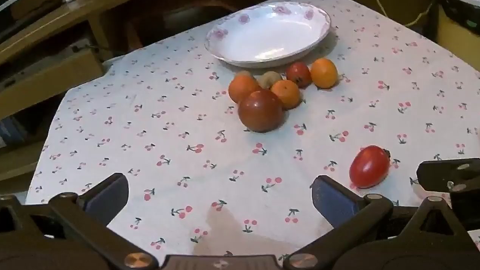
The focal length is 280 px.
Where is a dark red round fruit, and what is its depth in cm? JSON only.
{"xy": [298, 73], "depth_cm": 29.9}
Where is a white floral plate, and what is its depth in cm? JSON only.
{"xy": [271, 34], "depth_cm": 41.0}
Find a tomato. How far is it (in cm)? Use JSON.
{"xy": [369, 167], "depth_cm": 18.3}
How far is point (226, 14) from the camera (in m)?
0.564
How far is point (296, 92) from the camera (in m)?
0.282
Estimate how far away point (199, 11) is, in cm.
56.7
